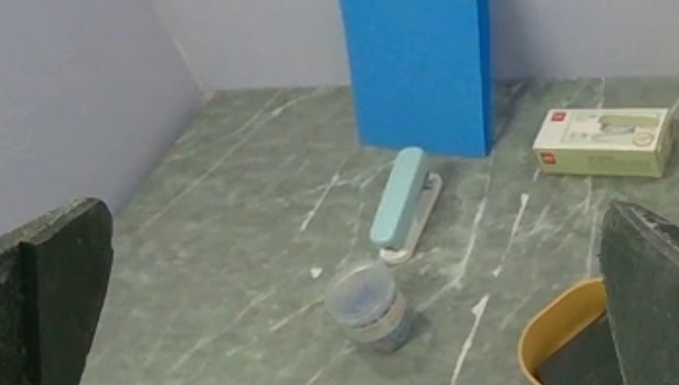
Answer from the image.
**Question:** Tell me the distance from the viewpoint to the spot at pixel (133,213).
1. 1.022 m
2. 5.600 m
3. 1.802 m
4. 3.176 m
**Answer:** 1.

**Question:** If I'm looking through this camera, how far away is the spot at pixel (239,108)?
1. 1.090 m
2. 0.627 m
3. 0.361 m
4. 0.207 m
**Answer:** 1.

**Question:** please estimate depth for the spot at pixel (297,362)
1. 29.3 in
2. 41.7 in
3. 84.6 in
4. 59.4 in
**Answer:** 1.

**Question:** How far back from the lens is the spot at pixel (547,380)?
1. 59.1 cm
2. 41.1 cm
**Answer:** 1.

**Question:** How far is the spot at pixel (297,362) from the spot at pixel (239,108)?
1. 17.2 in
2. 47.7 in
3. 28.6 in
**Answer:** 1.

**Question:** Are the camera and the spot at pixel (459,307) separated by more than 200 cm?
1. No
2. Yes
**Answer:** 1.

